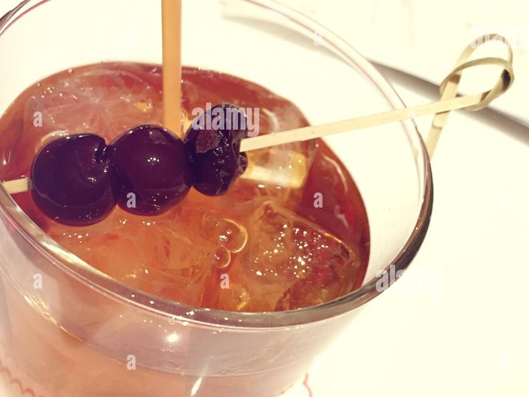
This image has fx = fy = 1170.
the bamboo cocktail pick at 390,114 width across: 0.4 inches
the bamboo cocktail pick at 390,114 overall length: 3.8 inches
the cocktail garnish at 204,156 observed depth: 9.0 inches
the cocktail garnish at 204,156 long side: 3.9 inches
